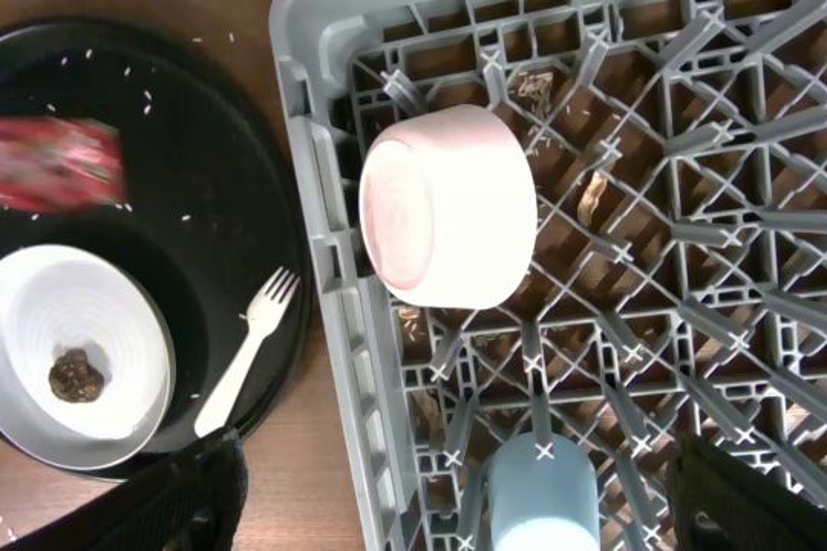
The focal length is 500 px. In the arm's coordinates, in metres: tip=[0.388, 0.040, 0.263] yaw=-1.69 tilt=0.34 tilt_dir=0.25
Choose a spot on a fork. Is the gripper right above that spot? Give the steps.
Fork: pixel (267, 306)
Spot straight below the gripper: (493, 303)
Gap right in the picture: about -0.177 m
Gap up in the picture: about -0.021 m
Picture right, in the arm's axes = (cos(yaw), sin(yaw)) = (cos(-1.69), sin(-1.69)) = (-0.119, -0.993)
Picture up, in the arm's axes = (-sin(yaw), cos(yaw)) = (0.993, -0.119)
Move = gap right * picture right + gap up * picture up = -0.177 * (-0.119, -0.993) + (-0.021) * (0.993, -0.119) = (0.000, 0.178) m
New position = tip + move = (0.388, 0.040) + (0.000, 0.178) = (0.388, 0.218) m
Length of the move = sqrt(0.000^2 + 0.178^2) = 0.178 m
Lined up (within 0.02 m)? 0.178 >= 0.02, so no
